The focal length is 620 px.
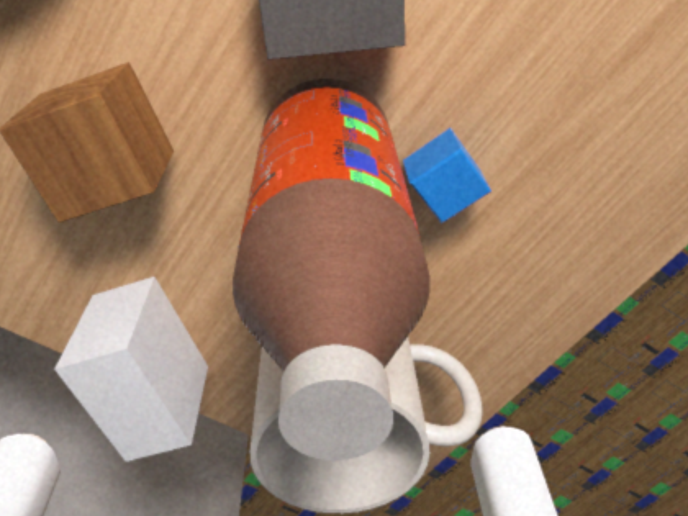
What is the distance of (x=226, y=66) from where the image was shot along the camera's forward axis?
0.979 ft

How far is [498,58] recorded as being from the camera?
30.2 cm

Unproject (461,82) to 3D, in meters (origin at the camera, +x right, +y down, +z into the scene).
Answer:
(0.058, -0.087, 0.308)

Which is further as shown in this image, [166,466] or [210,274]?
[166,466]

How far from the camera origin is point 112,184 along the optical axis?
0.28 metres

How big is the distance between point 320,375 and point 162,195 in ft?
0.69

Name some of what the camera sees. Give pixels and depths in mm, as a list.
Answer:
- cube (446,176): 303 mm
- bottle (330,266): 183 mm

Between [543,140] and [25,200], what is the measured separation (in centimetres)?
27.9

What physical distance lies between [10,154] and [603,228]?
326 mm

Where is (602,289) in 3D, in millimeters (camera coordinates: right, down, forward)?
(156, 19, 381)

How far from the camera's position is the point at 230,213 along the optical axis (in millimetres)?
343

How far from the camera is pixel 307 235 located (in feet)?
0.62

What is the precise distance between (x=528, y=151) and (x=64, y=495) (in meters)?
0.58

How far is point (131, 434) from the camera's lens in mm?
344

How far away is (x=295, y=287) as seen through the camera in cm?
18.3

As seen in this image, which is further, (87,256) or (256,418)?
(87,256)

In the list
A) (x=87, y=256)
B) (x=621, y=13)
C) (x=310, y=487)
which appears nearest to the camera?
(x=621, y=13)

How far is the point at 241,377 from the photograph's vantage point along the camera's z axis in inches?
16.12
